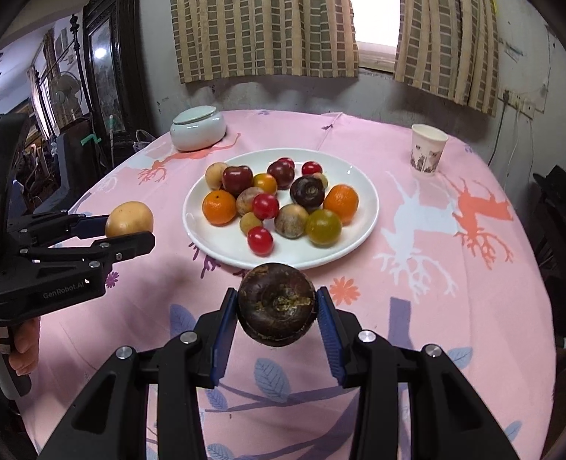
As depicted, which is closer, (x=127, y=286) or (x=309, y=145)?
(x=127, y=286)

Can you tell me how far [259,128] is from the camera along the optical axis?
530 mm

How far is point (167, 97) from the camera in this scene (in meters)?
1.173

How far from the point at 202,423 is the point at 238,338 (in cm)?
9.1

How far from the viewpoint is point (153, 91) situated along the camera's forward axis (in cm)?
116.0

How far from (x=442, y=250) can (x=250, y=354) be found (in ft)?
0.831

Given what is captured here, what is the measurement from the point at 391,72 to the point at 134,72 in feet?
4.671

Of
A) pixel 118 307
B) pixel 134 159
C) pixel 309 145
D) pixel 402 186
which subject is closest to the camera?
pixel 118 307

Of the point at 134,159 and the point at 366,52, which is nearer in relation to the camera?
the point at 134,159

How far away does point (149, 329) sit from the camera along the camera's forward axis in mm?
196

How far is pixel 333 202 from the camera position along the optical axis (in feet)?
0.857

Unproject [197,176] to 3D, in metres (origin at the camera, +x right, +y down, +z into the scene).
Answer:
(-0.155, -0.098, 0.391)

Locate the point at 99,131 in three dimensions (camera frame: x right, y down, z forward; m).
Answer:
(-1.389, -0.765, 1.199)

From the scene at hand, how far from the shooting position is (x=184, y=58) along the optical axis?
0.890 m

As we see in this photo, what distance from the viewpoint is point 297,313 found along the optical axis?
0.104 meters

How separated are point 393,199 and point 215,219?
0.256 meters

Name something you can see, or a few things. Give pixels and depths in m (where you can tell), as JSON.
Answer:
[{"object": "dark brown mangosteen", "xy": [277, 303], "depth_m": 0.105}, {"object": "paper cup", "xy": [427, 149], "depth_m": 0.323}, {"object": "pale lidded ceramic jar", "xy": [197, 127], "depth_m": 0.450}, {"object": "white plate", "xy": [215, 249]}, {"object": "round yellow-orange fruit", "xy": [129, 218], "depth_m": 0.153}]

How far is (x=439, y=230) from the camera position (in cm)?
26.3
